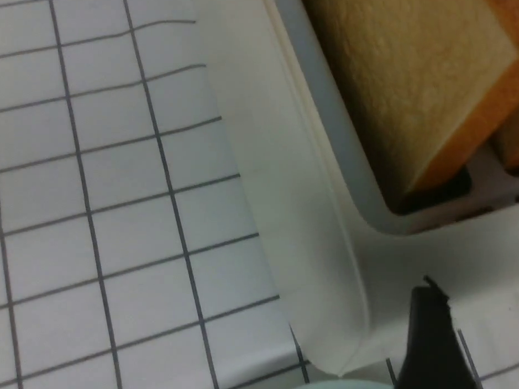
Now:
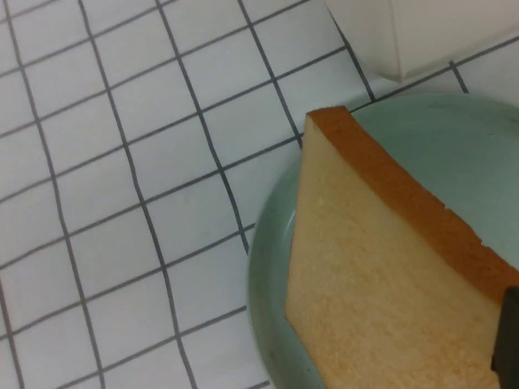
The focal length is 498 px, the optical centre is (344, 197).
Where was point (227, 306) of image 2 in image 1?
out of view
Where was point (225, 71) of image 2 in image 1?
[149, 303]
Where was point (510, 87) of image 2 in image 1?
hidden
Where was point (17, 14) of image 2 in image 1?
out of view
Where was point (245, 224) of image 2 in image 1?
out of view
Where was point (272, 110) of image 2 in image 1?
[193, 357]
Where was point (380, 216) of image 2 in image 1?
out of view
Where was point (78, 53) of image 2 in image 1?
out of view
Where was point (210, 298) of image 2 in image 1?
out of view
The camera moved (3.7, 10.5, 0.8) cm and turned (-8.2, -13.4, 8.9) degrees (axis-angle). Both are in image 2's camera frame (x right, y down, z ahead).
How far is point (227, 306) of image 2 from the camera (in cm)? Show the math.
Same point in image 1: out of view, so can't triangulate
Depth: about 26.7 cm
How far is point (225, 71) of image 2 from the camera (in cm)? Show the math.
Same point in image 1: (149, 303)
Lens distortion: small
Without the rotation = (149, 303) rotated by (8.2, 13.4, -8.9) degrees = (288, 244)
Disparity in y = 244 - 71 = 173 px
Pixels from centre = 244 - 197 = 47 px
Depth = (focal length * move down - pixels from centre * move ahead) / disparity = (498 * 10.5 - 47 * 0.8) / 173 = (5229 - 37.6) / 173 = 5191.4 / 173 = 30.0 cm
